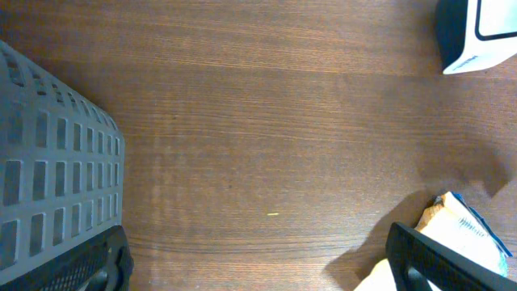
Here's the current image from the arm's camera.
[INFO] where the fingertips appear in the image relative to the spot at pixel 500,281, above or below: above
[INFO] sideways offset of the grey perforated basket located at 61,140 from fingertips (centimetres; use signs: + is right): -15.4
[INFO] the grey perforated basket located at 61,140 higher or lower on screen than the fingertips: higher
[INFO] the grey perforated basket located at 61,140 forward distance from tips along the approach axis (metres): 0.112
